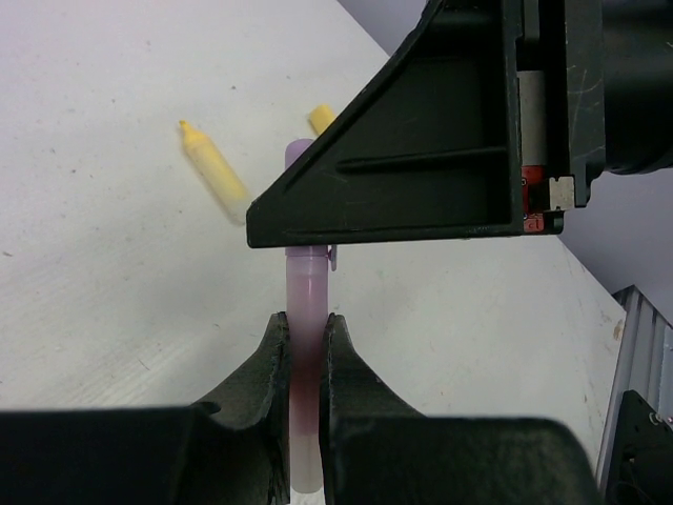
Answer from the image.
<question>Compute the depth of the yellow pen at pixel (215, 173) in camera coordinates. Give it in millimetres. Reply in plain English.</question>
<answer>Close to 327 mm.</answer>
<question>Compute the depth of the purple pen at pixel (304, 289) in camera coordinates. Give it in millimetres. Reply in plain English.</question>
<answer>Close to 129 mm.</answer>
<question>Compute the depth of pixel (303, 80) in camera coordinates. Give it in millimetres. Reply in plain English.</question>
<answer>Close to 459 mm.</answer>
<question>Compute the depth of pixel (546, 118) in camera coordinates. Give it in millimetres. Reply in plain English.</question>
<answer>Close to 119 mm.</answer>
